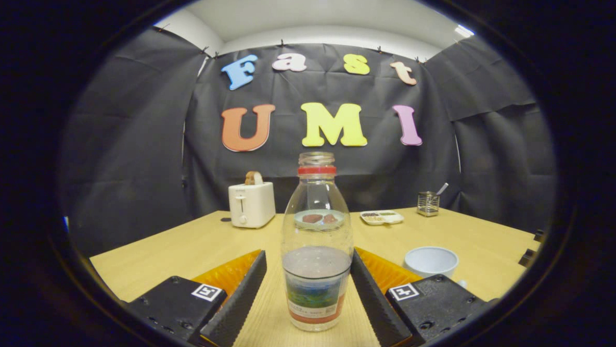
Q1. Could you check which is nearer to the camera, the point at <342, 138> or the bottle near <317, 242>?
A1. The bottle near <317, 242>

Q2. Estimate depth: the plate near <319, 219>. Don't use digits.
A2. Eleven centimetres

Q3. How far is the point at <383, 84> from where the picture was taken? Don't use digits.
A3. Eighty-seven centimetres

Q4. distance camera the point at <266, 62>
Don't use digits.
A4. Ninety centimetres

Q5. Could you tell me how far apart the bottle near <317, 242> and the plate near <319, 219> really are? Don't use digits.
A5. Two centimetres

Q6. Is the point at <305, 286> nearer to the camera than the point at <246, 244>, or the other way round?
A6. The point at <305, 286>

